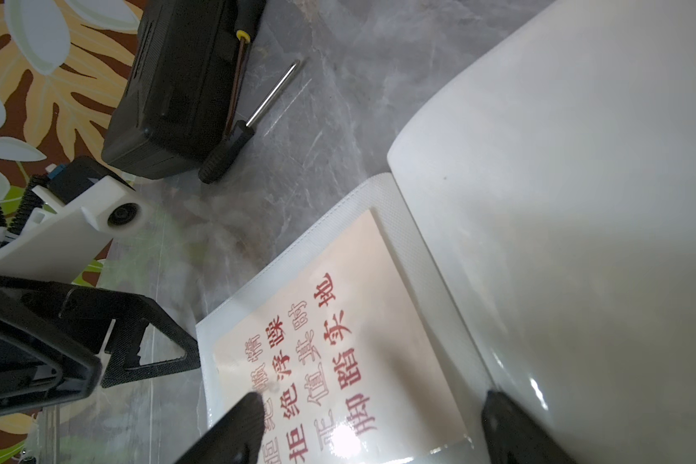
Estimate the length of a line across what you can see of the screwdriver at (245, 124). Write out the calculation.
Physical size: about 11.4 cm
Edge pixels: (203, 182), (294, 60)
Size in the image = sqrt((294 - 203)^2 + (182 - 60)^2) = 152 px
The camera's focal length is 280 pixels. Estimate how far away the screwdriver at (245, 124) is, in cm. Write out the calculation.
Depth = focal length * physical size / size in the image = 280 * 11.4 / 152 = 21.0 cm
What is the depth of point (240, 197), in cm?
19.4
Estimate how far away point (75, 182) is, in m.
0.183
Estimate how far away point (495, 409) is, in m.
0.077
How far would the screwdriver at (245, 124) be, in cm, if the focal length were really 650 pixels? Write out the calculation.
Depth = focal length * physical size / size in the image = 650 * 11.4 / 152 = 48.8 cm
